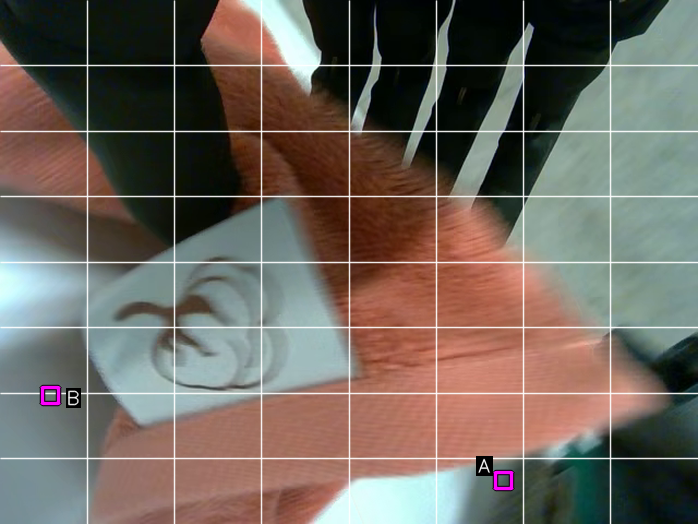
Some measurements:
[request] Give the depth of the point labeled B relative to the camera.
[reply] around 6.2 inches
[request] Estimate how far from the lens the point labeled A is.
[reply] around 12.9 inches
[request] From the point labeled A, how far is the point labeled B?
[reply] around 12.3 inches
